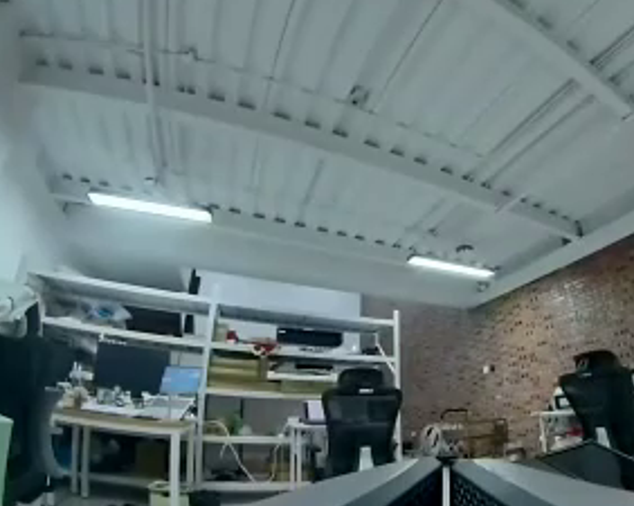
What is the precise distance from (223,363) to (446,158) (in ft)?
9.47

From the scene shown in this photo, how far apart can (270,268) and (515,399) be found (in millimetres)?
3918

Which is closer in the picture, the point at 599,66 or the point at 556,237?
the point at 599,66

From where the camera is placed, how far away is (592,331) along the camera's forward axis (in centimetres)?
293.0

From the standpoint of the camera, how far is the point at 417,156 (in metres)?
3.01

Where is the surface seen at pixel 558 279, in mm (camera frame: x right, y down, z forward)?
(3104, 309, 3650)

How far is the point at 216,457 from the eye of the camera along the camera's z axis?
3194 mm

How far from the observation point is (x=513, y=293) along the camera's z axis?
176.24 inches

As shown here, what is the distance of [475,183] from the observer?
3173mm

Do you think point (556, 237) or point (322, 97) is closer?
point (322, 97)

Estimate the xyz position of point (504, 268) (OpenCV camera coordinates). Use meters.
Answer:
(2.857, 0.207, 4.697)

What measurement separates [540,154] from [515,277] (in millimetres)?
2426

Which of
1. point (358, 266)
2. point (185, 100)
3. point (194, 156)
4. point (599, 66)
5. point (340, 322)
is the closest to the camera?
point (599, 66)

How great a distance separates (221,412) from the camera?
135.61 inches

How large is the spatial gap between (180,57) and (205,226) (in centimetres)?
223.1

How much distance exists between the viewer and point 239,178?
12.143 ft

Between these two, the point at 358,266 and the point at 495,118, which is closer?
the point at 495,118

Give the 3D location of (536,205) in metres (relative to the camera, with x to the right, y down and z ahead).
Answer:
(2.428, -0.611, 3.309)

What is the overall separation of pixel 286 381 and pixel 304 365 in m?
0.33

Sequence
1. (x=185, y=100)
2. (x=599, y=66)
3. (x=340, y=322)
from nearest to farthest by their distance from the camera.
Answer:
(x=599, y=66)
(x=185, y=100)
(x=340, y=322)

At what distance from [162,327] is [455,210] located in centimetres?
368.7

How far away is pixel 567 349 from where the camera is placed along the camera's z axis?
3233 millimetres

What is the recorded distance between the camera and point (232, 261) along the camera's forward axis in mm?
4778
